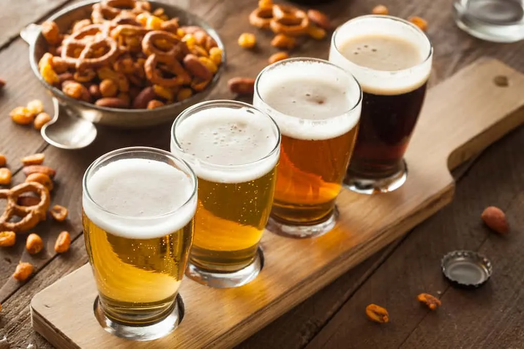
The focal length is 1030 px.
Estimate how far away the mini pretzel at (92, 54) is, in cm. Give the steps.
Edges: (61, 54), (118, 50)
True size ≈ 3.9 cm
Size in the image = sqrt((118 - 61)^2 + (54 - 50)^2) = 57 px
Distance from the camera = focal length * true size / size in the image = 1030 * 3.9 / 57 = 70.5 cm
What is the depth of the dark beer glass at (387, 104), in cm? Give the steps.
Edges: (381, 14), (381, 192)
True size ≈ 11.2 cm
Size in the image = 192 - 14 = 178 px
Distance from the camera = focal length * true size / size in the image = 1030 * 11.2 / 178 = 64.8 cm
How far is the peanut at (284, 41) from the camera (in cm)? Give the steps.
Edges: (272, 38), (295, 45)
True size ≈ 1.9 cm
Size in the image = sqrt((295 - 272)^2 + (45 - 38)^2) = 24 px
Distance from the camera = focal length * true size / size in the image = 1030 * 1.9 / 24 = 81.5 cm
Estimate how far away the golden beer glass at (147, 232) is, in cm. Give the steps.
Edges: (139, 146), (139, 340)
True size ≈ 9.7 cm
Size in the image = 340 - 146 = 194 px
Distance from the camera = focal length * true size / size in the image = 1030 * 9.7 / 194 = 51.5 cm
